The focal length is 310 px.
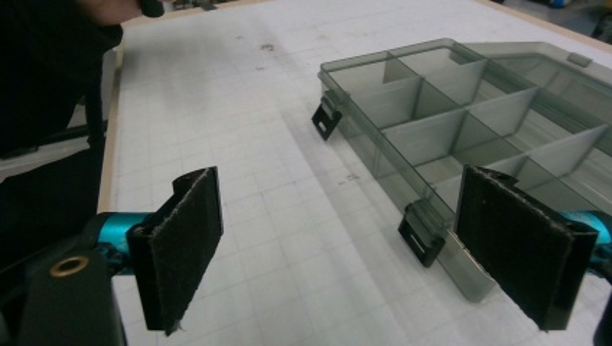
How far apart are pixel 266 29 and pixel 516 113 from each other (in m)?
0.326

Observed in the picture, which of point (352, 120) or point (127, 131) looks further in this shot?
point (127, 131)

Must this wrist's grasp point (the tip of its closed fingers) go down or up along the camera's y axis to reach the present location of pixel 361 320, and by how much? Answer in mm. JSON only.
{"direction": "down", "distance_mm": 66}

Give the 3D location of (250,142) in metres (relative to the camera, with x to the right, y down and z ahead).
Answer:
(-0.045, -0.025, 0.255)

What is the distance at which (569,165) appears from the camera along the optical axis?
7.99 inches

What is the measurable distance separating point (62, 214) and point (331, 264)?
0.292 meters

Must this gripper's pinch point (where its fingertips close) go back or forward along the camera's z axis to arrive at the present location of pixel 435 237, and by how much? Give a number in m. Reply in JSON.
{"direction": "forward", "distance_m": 0.040}

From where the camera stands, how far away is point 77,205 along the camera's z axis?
0.323 metres

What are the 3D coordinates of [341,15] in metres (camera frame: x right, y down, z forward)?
(0.052, -0.231, 0.457)

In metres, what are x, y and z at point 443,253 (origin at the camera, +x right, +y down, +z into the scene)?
(0.071, 0.041, 0.160)

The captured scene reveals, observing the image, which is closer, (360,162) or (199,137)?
(360,162)

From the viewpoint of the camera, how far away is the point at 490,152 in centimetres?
19.5

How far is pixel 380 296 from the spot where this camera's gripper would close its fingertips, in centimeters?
8.0

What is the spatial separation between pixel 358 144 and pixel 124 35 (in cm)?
40.5

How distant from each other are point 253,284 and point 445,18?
0.438m

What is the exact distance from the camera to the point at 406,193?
18.0 cm

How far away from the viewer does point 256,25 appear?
441 mm

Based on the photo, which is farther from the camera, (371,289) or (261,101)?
(261,101)

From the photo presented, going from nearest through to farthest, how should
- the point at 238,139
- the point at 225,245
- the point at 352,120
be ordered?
the point at 225,245
the point at 352,120
the point at 238,139

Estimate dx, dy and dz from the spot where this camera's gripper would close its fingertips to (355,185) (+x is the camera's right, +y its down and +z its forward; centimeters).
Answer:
(2.6, 0.2, 10.4)

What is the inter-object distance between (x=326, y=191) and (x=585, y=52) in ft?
1.142

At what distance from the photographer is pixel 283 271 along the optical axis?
0.567 feet

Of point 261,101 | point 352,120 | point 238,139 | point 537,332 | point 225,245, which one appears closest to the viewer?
point 537,332

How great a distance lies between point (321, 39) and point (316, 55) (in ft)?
0.153

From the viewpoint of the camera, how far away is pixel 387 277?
0.168 metres

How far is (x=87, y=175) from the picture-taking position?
0.357 meters

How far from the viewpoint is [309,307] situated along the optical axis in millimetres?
158
